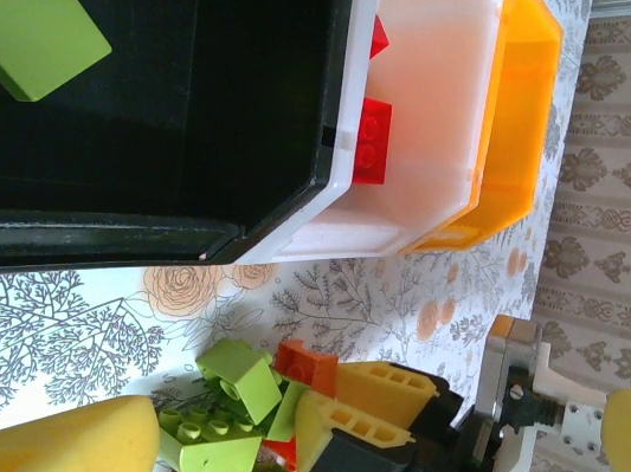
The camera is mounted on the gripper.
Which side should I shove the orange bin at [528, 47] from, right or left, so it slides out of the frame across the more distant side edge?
right

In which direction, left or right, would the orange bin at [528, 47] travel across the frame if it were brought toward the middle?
left

